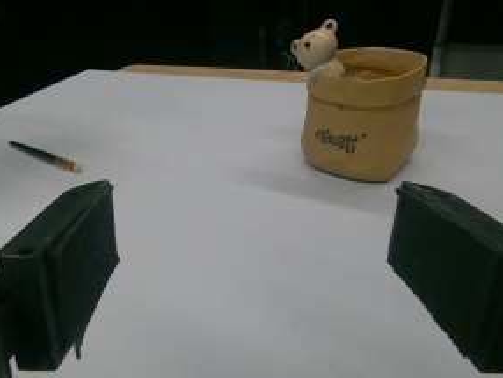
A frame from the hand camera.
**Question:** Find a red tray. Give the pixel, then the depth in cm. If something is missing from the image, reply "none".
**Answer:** none

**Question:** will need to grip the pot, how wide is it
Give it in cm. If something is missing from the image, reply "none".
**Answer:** 7.4 cm.

